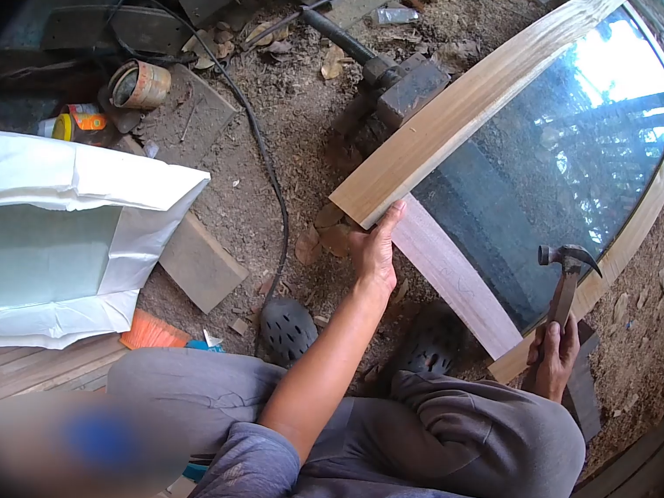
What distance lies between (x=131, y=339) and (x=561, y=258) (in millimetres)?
959

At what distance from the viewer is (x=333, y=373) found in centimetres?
31.5

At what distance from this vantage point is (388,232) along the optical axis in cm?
36.9

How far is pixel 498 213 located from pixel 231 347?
0.669 m

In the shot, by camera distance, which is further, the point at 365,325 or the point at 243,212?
the point at 243,212

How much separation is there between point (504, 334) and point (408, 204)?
293 millimetres

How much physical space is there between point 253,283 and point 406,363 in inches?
14.05

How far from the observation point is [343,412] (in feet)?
1.329

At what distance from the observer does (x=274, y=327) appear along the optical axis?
0.533m

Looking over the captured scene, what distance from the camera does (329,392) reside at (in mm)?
307

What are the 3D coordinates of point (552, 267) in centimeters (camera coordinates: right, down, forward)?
(39.4, 2.8, 36.4)

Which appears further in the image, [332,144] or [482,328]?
[332,144]

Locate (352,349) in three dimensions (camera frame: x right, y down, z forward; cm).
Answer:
(2.5, 13.0, 33.1)

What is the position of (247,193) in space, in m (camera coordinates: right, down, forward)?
(-0.175, -0.114, 0.532)

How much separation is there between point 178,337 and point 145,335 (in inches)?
4.64

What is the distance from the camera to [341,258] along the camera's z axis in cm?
54.1

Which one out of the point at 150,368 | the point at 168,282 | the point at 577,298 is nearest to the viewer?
the point at 150,368

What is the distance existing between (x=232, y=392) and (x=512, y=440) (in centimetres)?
33.2

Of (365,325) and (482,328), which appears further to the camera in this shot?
(482,328)

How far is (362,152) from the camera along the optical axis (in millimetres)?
489

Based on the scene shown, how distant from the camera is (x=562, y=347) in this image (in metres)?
0.250

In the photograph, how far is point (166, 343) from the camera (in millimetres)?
608

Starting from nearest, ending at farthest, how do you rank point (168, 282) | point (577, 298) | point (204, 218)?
point (577, 298), point (204, 218), point (168, 282)
